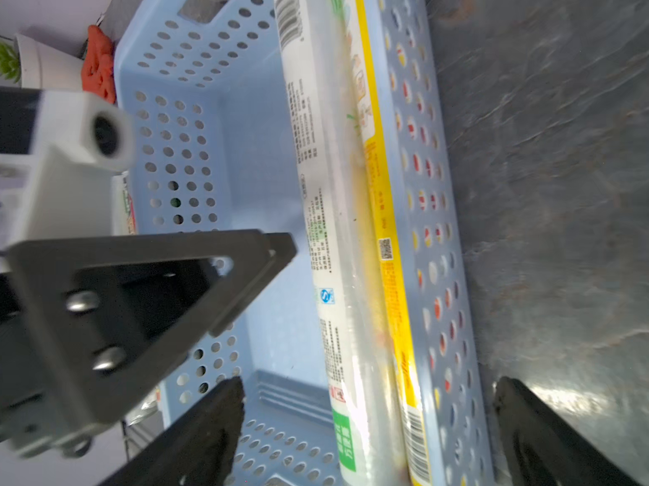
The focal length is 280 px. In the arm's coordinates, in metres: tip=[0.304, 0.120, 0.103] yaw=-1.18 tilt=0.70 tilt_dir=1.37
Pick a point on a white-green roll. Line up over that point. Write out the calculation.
White-green roll: pixel (333, 236)
Where the gripper would land: (415, 353)
Gap right in the picture ≈ -0.055 m
Gap up in the picture ≈ 0.045 m
Picture right, in the arm's axes = (cos(yaw), sin(yaw)) = (cos(-1.18), sin(-1.18)) = (0.381, -0.925)
Picture up, in the arm's axes = (-sin(yaw), cos(yaw)) = (0.925, 0.381)
Move = gap right × picture right + gap up × picture up = -0.055 × (0.381, -0.925) + 0.045 × (0.925, 0.381) = (0.021, 0.068) m
New position = tip + move = (0.304, 0.120) + (0.021, 0.068) = (0.325, 0.188) m
Distance to move = √(0.021² + 0.068²) = 0.071 m
Already lined up (within 0.02 m)? 0.071 ≥ 0.02, so no
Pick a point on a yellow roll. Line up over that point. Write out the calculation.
Yellow roll: pixel (390, 272)
Where the gripper would land: (415, 353)
Gap right in the picture ≈ -0.021 m
Gap up in the picture ≈ 0.029 m
Picture right, in the arm's axes = (cos(yaw), sin(yaw)) = (cos(-1.18), sin(-1.18)) = (0.381, -0.925)
Picture up, in the arm's axes = (-sin(yaw), cos(yaw)) = (0.925, 0.381)
Move = gap right × picture right + gap up × picture up = -0.021 × (0.381, -0.925) + 0.029 × (0.925, 0.381) = (0.019, 0.030) m
New position = tip + move = (0.304, 0.120) + (0.019, 0.030) = (0.323, 0.150) m
Distance to move = √(0.019² + 0.030²) = 0.036 m
Already lined up (within 0.02 m)? 0.036 ≥ 0.02, so no
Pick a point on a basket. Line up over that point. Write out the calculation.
Basket: pixel (188, 136)
Where the gripper would land: (415, 353)
Gap right in the picture ≈ -0.252 m
Gap up in the picture ≈ 0.123 m
Picture right, in the arm's axes = (cos(yaw), sin(yaw)) = (cos(-1.18), sin(-1.18)) = (0.381, -0.925)
Picture up, in the arm's axes = (-sin(yaw), cos(yaw)) = (0.925, 0.381)
Move = gap right × picture right + gap up × picture up = -0.252 × (0.381, -0.925) + 0.123 × (0.925, 0.381) = (0.018, 0.280) m
New position = tip + move = (0.304, 0.120) + (0.018, 0.280) = (0.322, 0.400) m
Distance to move = √(0.018² + 0.280²) = 0.281 m
Already lined up (within 0.02 m)? 0.281 ≥ 0.02, so no
